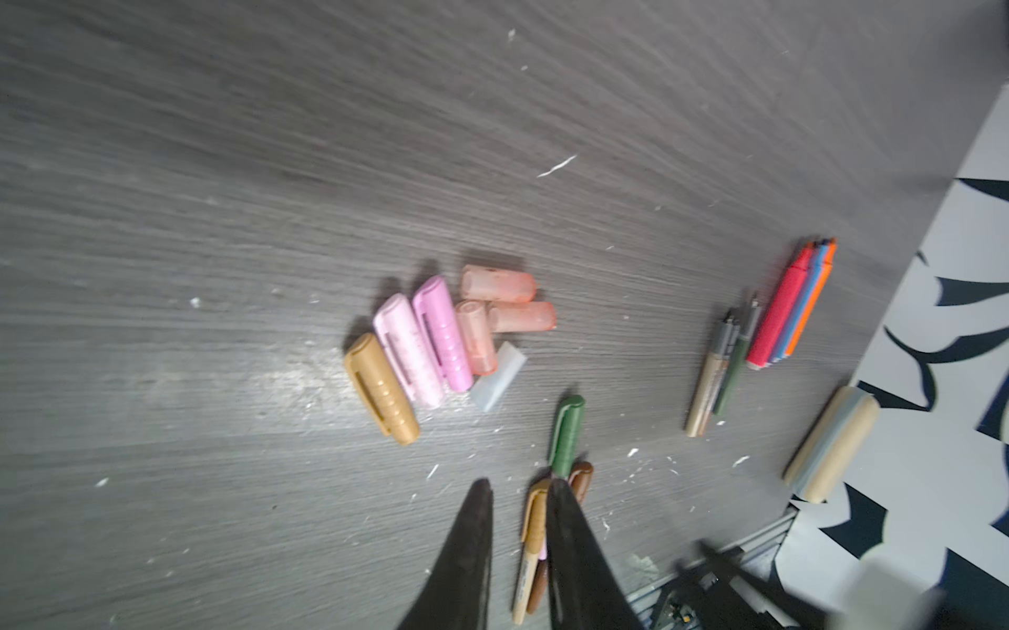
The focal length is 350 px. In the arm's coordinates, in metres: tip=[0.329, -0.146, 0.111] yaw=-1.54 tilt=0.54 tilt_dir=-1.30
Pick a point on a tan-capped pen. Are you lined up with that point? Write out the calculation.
Tan-capped pen: at (369, 370)
Where the gripper would land: (419, 359)
Gap right in the image ≈ -0.022 m
Gap up in the image ≈ 0.001 m
Image right, in the arm's axes = (cos(yaw), sin(yaw)) = (cos(-1.54), sin(-1.54)) = (0.031, -1.000)
Image up, in the arm's axes = (-sin(yaw), cos(yaw)) = (1.000, 0.031)
Move = gap right · image right + gap up · image up = -0.022 · (0.031, -1.000) + 0.001 · (1.000, 0.031) = (0.000, 0.022) m
Goal = tip + move = (0.329, -0.146) + (0.000, 0.022) = (0.329, -0.124) m
Length of the move = √(0.000² + 0.022²) = 0.022 m
Lined up (within 0.02 m)? 0.022 ≥ 0.02, so no
